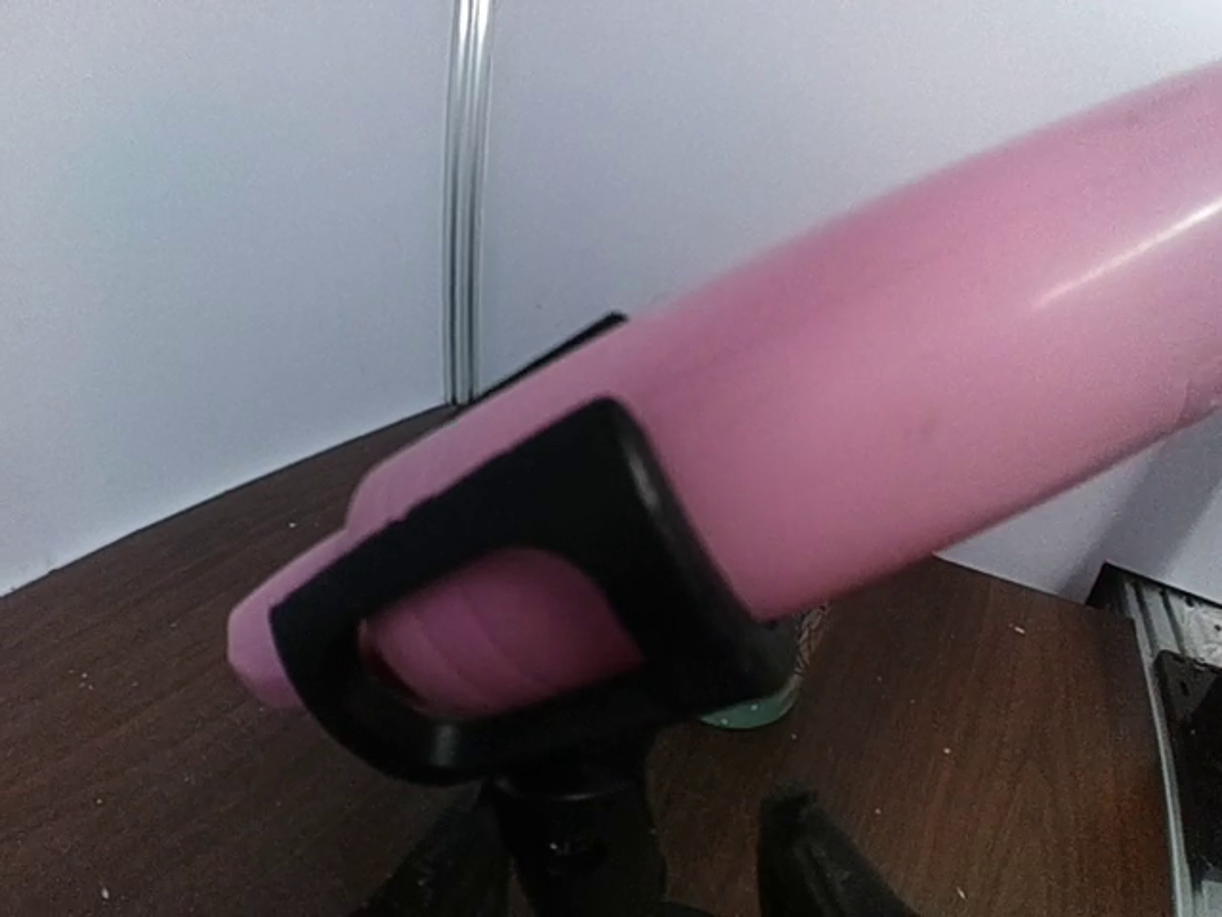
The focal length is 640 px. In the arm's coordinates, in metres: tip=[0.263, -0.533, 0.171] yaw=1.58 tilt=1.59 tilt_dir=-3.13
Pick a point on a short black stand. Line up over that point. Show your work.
Short black stand: at (579, 491)
Spot straight below the gripper: below the image
Gap right in the image ≈ -0.008 m
Gap up in the image ≈ -0.023 m (measured in the arm's xy plane; from this camera angle, the point appears above the landing spot)
Image right, in the arm's axes = (cos(yaw), sin(yaw)) = (cos(1.58), sin(1.58)) = (-0.009, 1.000)
Image up, in the arm's axes = (-sin(yaw), cos(yaw)) = (-1.000, -0.009)
Move = gap right · image right + gap up · image up = -0.008 · (-0.009, 1.000) + (-0.023) · (-1.000, -0.009) = (0.023, -0.008) m
Target = tip + move = (0.263, -0.533) + (0.023, -0.008) = (0.286, -0.541) m
Length of the move = √(0.023² + (-0.008)²) = 0.024 m
Lined up before moving (within 0.02 m)? 0.024 ≥ 0.02, so no
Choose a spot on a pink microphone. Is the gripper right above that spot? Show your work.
Pink microphone: at (948, 354)
Spot straight below the gripper: below the image
Gap right in the image ≈ 0.017 m
Gap up in the image ≈ -0.024 m (measured in the arm's xy plane; from this camera angle, the point appears above the landing spot)
Image right, in the arm's axes = (cos(yaw), sin(yaw)) = (cos(1.58), sin(1.58)) = (-0.009, 1.000)
Image up, in the arm's axes = (-sin(yaw), cos(yaw)) = (-1.000, -0.009)
Move = gap right · image right + gap up · image up = 0.017 · (-0.009, 1.000) + (-0.024) · (-1.000, -0.009) = (0.024, 0.017) m
Target = tip + move = (0.263, -0.533) + (0.024, 0.017) = (0.287, -0.516) m
Length of the move = √(0.024² + 0.017²) = 0.029 m
Lined up (within 0.02 m)? 0.029 ≥ 0.02, so no
